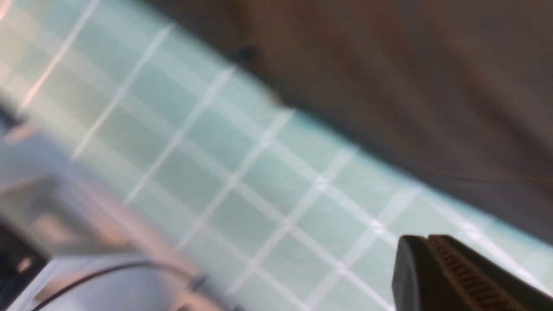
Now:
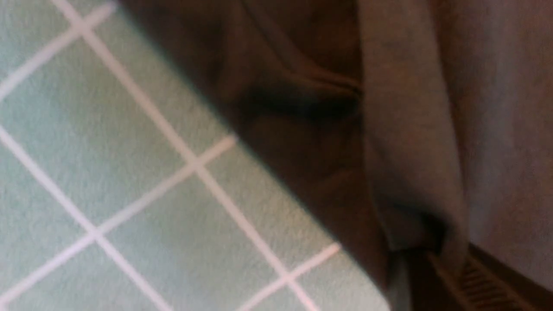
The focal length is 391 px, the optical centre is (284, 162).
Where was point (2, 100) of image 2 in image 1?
[133, 82]
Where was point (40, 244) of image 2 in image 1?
[159, 143]
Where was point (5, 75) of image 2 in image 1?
[132, 71]
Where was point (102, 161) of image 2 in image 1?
[178, 98]
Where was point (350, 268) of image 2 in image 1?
[300, 122]
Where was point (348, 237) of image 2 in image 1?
[293, 106]
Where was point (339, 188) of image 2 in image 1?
[282, 83]
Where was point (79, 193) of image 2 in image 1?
[171, 115]
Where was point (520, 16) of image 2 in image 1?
out of view
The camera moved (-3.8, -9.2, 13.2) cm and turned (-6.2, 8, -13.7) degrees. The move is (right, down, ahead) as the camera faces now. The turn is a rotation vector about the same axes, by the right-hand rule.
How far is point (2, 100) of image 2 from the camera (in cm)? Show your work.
Same point in image 1: (133, 82)
Lens distortion: small
Without the rotation = (133, 82) rotated by (6.2, -8, 13.7) degrees = (92, -14)
Disparity in y = -14 - 100 = -114 px
Pixels from centre = -14 - 162 = -176 px
Depth = (focal length * move down - pixels from centre * move ahead) / disparity = (391 * (-9.2) - (-176) * 13.2) / (-114) = (-3597.2 - (-2323.2)) / (-114) = -1274 / (-114) = 11.2 cm
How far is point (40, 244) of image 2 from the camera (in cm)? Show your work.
Same point in image 1: (159, 143)
Lens distortion: small
Without the rotation = (159, 143) rotated by (6.2, -8, 13.7) degrees = (108, 60)
Disparity in y = 60 - 244 = -184 px
Pixels from centre = 60 - 162 = -102 px
Depth = (focal length * move down - pixels from centre * move ahead) / disparity = (391 * (-9.2) - (-102) * 13.2) / (-184) = (-3597.2 - (-1346.4)) / (-184) = -2250.8 / (-184) = 12.2 cm
